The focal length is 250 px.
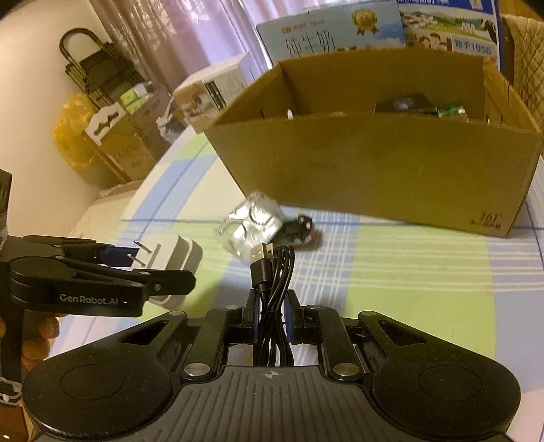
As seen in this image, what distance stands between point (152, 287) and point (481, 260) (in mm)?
286

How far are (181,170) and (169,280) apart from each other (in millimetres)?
398

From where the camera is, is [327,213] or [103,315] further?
[327,213]

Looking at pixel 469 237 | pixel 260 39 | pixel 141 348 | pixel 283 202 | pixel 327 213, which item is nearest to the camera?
pixel 141 348

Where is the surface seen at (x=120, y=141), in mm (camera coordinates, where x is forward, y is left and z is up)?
(1040, 752, 468)

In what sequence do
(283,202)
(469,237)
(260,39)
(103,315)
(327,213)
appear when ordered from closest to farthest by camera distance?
(103,315) < (469,237) < (327,213) < (283,202) < (260,39)

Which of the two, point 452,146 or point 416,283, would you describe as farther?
point 416,283

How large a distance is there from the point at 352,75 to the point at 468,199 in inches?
10.24

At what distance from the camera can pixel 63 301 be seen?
9.4cm

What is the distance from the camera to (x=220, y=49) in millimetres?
1225

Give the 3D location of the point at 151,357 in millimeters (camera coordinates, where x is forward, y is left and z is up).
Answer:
(58, 33, -33)

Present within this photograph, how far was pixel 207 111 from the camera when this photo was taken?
1.774ft

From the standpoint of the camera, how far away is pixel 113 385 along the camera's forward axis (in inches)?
1.72

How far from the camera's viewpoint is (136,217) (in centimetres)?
46.5

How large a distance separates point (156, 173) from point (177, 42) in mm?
1335

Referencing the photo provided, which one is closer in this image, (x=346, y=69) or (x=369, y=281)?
(x=369, y=281)

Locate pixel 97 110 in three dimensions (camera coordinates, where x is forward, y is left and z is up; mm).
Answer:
(1237, 1149, 823)

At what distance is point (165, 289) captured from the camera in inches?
6.44

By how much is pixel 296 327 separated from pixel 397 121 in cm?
15.9

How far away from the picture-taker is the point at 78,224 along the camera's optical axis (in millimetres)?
1348

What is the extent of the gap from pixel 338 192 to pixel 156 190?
0.402 m

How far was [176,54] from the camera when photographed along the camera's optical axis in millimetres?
1294

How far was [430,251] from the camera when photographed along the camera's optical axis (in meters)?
0.217
